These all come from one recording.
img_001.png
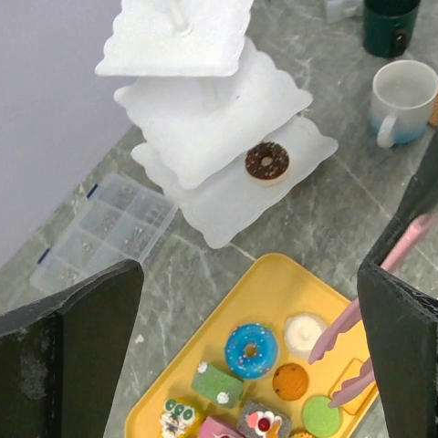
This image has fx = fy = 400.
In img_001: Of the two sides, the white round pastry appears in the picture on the right.
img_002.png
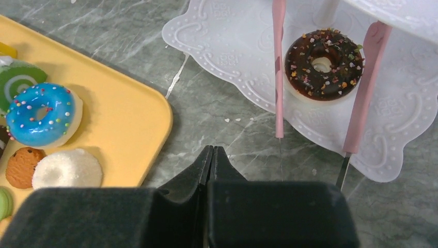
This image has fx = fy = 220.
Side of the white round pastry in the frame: left.
